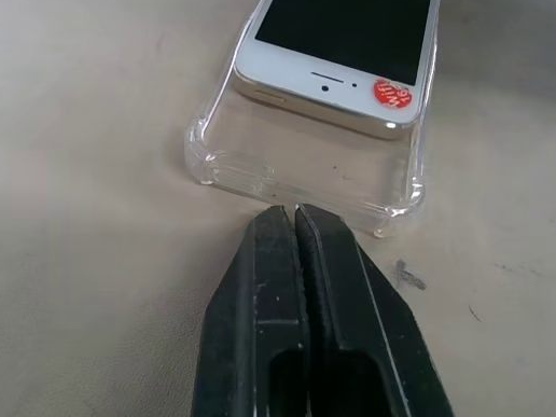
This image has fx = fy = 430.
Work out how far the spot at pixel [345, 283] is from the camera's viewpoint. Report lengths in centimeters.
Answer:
6.7 centimeters or so.
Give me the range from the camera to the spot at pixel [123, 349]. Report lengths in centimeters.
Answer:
Estimated at 8.5 centimeters.
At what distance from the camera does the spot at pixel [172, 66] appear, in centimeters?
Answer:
The spot at pixel [172, 66] sits about 12.7 centimeters away.
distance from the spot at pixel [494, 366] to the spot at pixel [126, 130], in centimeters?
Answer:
Looks like 10.8 centimeters.
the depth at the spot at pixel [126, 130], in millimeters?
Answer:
Maybe 114 millimeters.
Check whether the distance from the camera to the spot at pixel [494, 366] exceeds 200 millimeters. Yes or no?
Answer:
No
